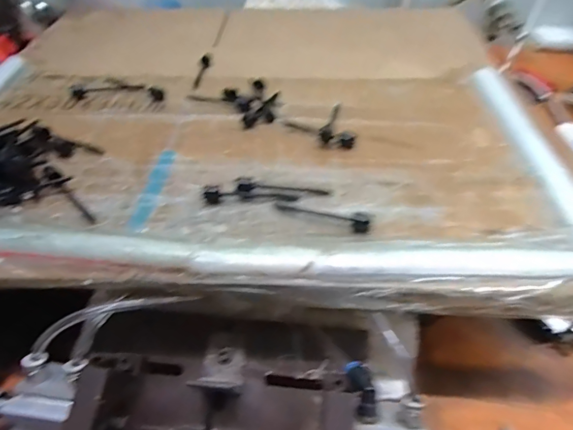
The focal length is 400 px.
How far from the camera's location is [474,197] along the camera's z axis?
1.220ft

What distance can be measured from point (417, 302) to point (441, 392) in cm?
14.3

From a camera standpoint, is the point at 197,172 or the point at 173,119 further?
the point at 173,119

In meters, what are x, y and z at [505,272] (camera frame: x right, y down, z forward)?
(0.165, 0.043, 0.304)

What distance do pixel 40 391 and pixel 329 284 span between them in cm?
22.9

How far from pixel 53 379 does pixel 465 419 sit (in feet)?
1.153

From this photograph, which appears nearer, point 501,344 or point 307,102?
point 501,344

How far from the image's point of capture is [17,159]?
371 mm

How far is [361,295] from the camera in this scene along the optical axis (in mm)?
301

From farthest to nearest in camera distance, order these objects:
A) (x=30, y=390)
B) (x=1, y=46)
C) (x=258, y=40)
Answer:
1. (x=1, y=46)
2. (x=258, y=40)
3. (x=30, y=390)

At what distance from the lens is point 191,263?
30.2cm

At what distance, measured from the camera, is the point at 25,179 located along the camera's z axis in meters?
0.368

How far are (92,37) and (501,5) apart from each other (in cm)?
75.4

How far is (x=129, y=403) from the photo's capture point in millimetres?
326

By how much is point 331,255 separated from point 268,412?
0.144 metres

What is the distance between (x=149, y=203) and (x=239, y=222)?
0.286 ft

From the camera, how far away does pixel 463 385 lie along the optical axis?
391 mm

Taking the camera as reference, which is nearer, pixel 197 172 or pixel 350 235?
pixel 350 235

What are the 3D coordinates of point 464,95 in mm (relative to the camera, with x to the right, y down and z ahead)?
(221, -148, 500)

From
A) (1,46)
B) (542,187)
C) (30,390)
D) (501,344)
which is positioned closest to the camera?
(30,390)

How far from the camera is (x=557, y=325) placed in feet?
1.328

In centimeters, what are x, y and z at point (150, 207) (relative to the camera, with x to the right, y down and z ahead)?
(-12.3, -0.7, 36.4)

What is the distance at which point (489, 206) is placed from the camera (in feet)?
1.189
